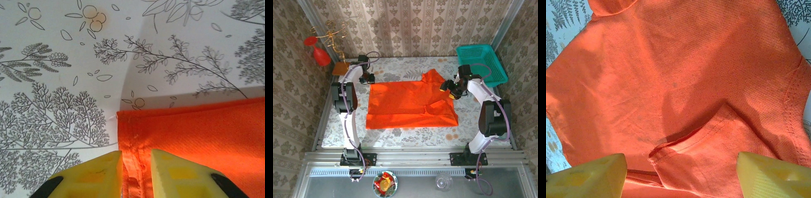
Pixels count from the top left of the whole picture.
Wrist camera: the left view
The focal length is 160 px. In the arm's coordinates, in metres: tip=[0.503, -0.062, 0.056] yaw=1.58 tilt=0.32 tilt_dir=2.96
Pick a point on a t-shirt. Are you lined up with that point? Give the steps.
T-shirt: pixel (198, 132)
Where the gripper would land: (134, 142)
Gap right in the image ≈ 0.048 m
Gap up in the image ≈ 0.006 m
Image right, in the arm's axes = (cos(yaw), sin(yaw)) = (cos(1.58), sin(1.58)) = (-0.009, 1.000)
Image up, in the arm's axes = (-sin(yaw), cos(yaw)) = (-1.000, -0.009)
Move = gap right · image right + gap up · image up = 0.048 · (-0.009, 1.000) + 0.006 · (-1.000, -0.009) = (-0.006, 0.048) m
New position = tip + move = (0.503, -0.062) + (-0.006, 0.048) = (0.497, -0.014) m
Length of the move = √((-0.006)² + 0.048²) = 0.048 m
Lined up (within 0.02 m)? 0.048 ≥ 0.02, so no
